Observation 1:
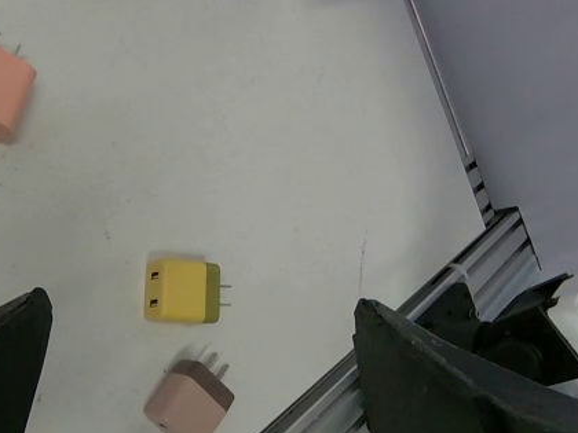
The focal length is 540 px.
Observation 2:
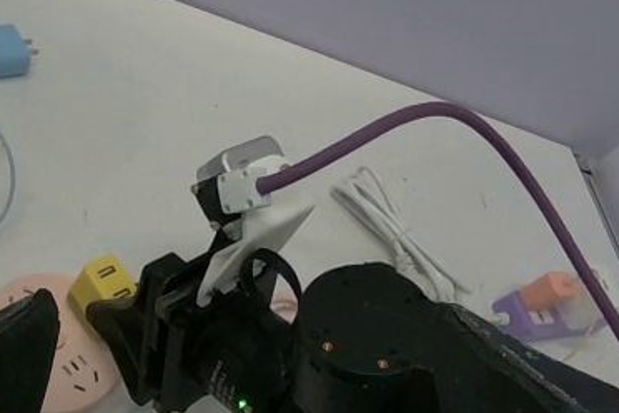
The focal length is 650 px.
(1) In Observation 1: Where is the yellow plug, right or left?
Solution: Left
